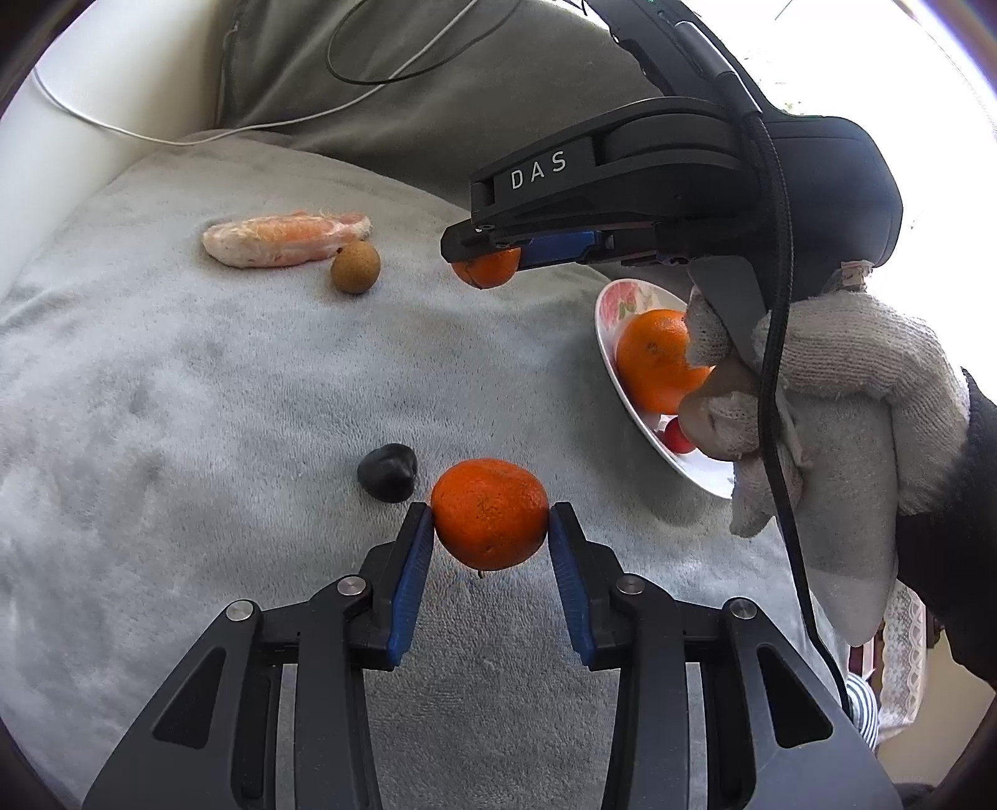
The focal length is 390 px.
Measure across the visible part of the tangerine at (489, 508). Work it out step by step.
Real size ≈ 3.7 cm
Edge pixels: (478, 458), (504, 569)
Size in the image = √((504 - 478)² + (569 - 458)²) = 114 px
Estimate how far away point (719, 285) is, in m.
0.09
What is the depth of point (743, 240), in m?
0.07
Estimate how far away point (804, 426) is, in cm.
8.0
